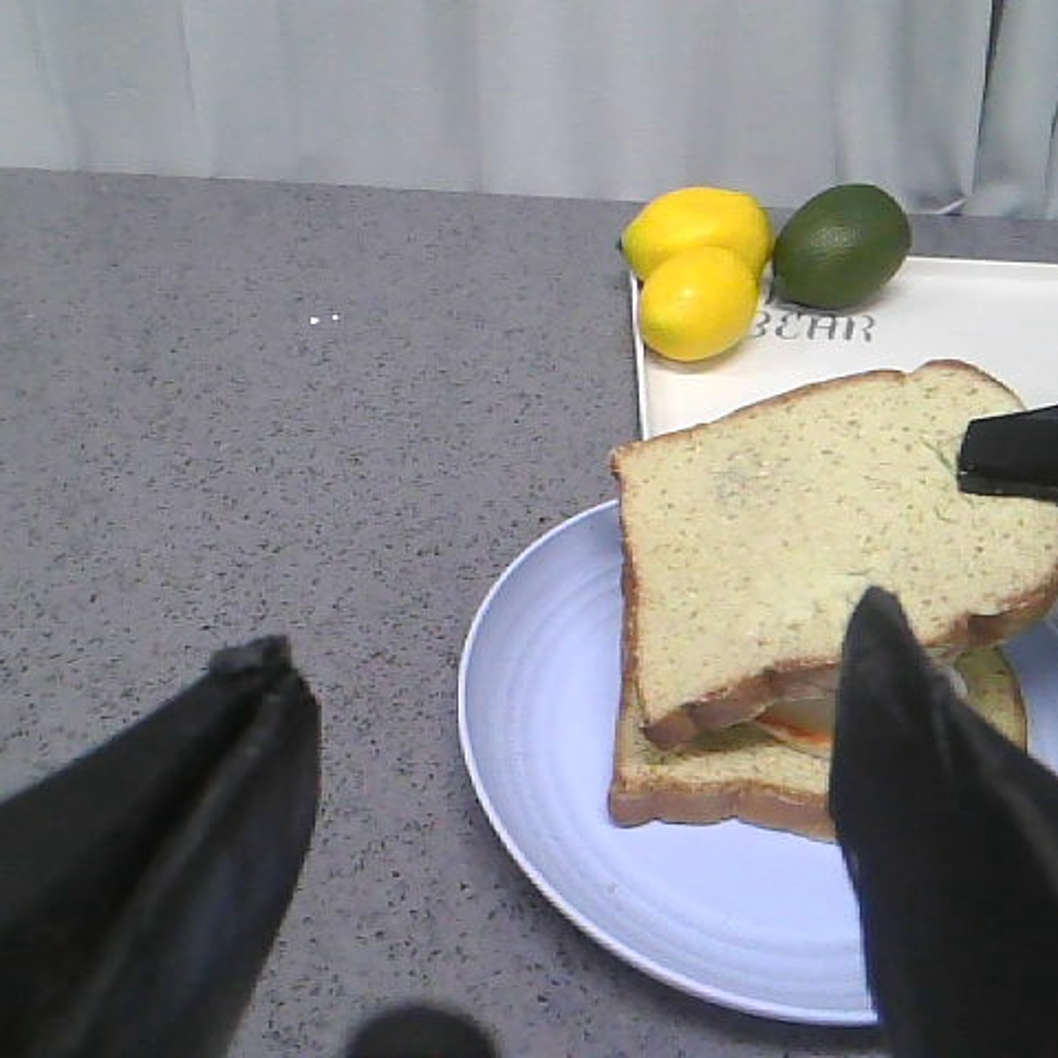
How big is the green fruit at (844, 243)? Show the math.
True size ≈ 8.1 cm
Opposite edges: (787, 301), (891, 197)
Size in pixels = √((891 − 787)² + (301 − 197)²) = 147 px
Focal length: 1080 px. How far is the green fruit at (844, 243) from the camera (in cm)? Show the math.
Distance = focal length × true size ÷ size in pixels = 1080 × 8.1 ÷ 147 = 59.5 cm
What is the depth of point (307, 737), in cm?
10.3
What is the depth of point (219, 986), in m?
0.088
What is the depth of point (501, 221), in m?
0.718
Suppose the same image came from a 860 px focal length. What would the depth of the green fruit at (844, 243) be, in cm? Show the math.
Distance = focal length × true size ÷ size in pixels = 860 × 8.1 ÷ 147 = 47.4 cm
